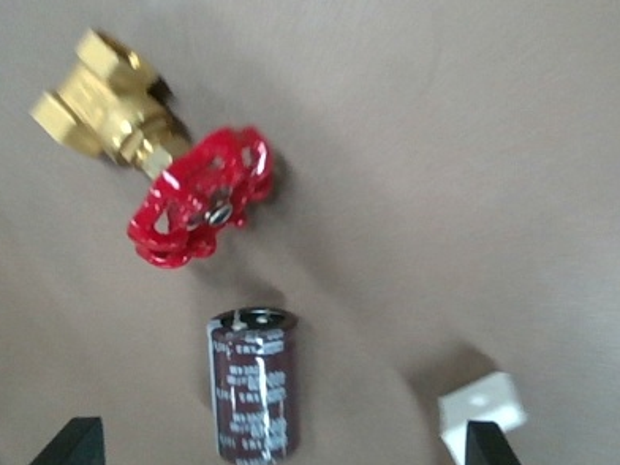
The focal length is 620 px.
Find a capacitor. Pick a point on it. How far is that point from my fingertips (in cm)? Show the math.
Where the fingertips would meet: pixel (284, 453), depth ≈ 16.4 cm
Capacitor: pixel (252, 385), depth ≈ 19.7 cm
Ahead = object depth - fingertip depth = 19.7 - 16.4 = 3.3 cm
Right of the fingertips ≈ -1.2 cm
Down from the fingertips ≈ -1.0 cm
Total distance = √(ahead² + right² + down²) = √(3.3² + (-1.2)² + (-1.0)²) = 3.7 cm
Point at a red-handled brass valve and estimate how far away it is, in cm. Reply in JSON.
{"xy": [168, 162], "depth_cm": 18.4}
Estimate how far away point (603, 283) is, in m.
0.209
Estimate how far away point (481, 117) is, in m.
0.202
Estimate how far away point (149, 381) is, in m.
0.229
